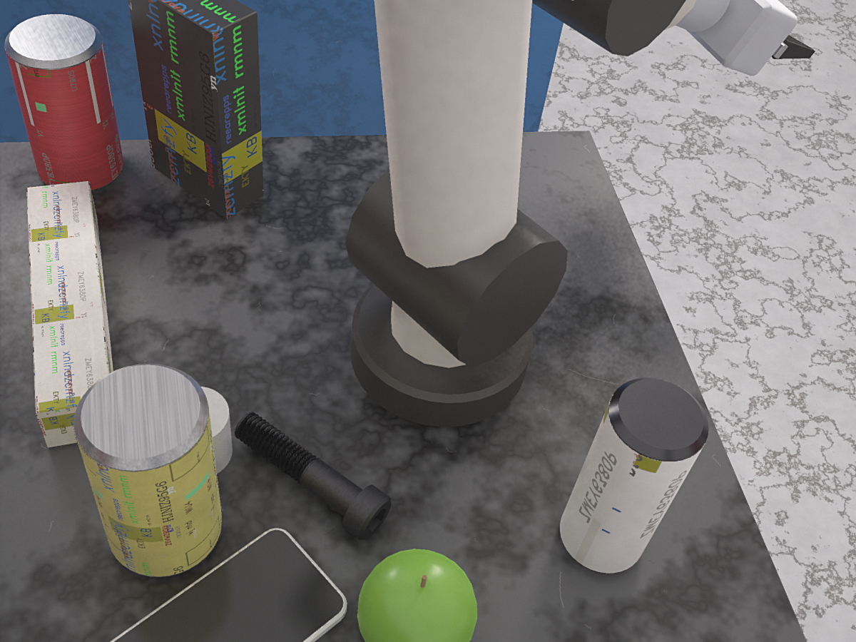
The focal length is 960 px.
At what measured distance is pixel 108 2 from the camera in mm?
867

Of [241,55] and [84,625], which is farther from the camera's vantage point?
[241,55]

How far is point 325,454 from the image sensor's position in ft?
2.03

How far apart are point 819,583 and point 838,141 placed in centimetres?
128.1

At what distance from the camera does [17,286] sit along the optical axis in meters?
0.69

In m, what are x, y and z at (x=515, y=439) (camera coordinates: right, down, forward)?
(0.059, 0.079, 0.643)

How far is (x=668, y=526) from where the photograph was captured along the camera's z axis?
611 millimetres

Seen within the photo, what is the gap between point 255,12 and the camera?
0.65 metres

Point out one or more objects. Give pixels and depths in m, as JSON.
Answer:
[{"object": "box", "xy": [202, 97], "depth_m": 0.677}]

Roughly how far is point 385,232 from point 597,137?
1.86m

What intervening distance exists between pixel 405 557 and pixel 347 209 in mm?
340

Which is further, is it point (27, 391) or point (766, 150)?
point (766, 150)

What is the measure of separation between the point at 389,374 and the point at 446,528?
0.343 ft

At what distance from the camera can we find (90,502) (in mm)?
580

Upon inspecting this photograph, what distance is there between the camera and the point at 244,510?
1.927ft

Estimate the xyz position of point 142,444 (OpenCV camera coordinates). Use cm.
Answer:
(-14.0, 6.0, 47.0)

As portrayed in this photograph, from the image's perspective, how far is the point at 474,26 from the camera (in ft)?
1.36

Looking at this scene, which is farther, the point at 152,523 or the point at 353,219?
the point at 353,219
